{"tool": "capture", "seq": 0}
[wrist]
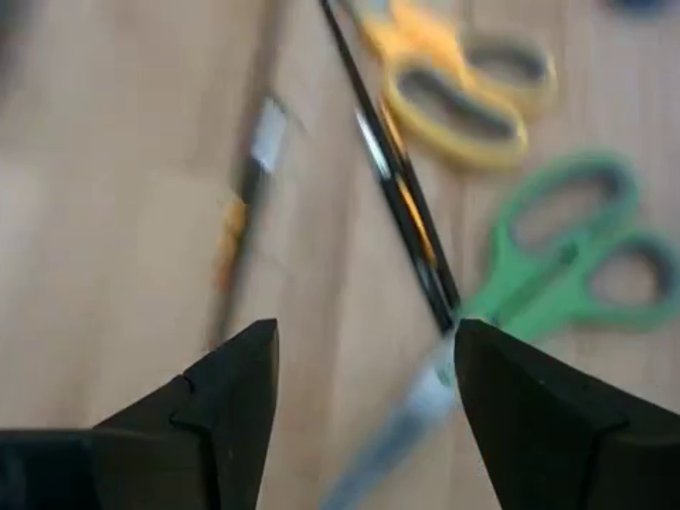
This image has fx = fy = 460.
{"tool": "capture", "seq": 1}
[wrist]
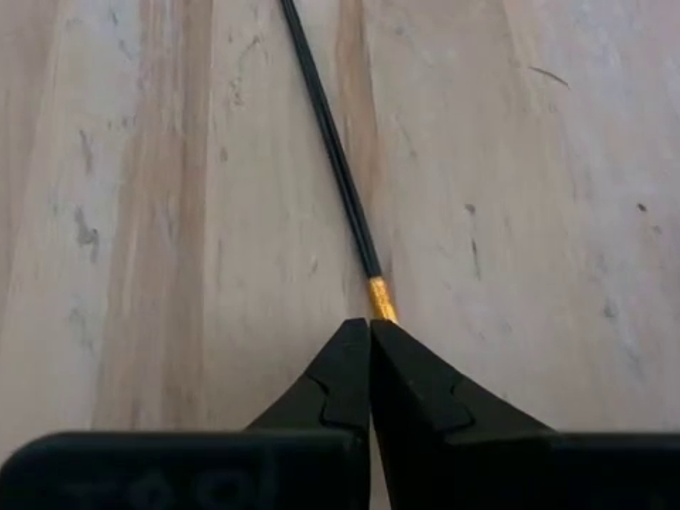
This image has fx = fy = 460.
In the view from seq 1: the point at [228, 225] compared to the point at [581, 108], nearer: The point at [228, 225]
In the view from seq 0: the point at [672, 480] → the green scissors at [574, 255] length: 6.1 inches
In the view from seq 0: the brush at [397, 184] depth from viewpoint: 7.8 inches
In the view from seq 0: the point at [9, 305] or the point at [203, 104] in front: The point at [9, 305]
